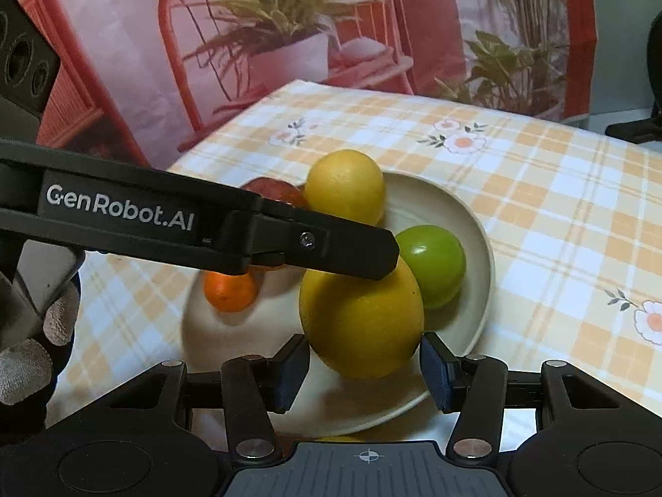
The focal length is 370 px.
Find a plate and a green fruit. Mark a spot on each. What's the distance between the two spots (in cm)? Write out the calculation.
Plate: at (330, 404), depth: about 18.0 cm
Green fruit: at (432, 252), depth: about 18.3 cm
Offset across the image: about 9.4 cm
Depth offset = 18.3 - 18.0 = 0.3 cm
Straight-line distance = sqrt(offset across the image^2 + depth offset^2) = sqrt(9.4^2 + 0.3^2) = 9.4 cm
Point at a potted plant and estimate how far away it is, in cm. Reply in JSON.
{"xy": [281, 24], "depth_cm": 51.3}
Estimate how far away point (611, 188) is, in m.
0.241
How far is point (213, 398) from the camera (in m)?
0.086
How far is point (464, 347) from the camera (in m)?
0.165
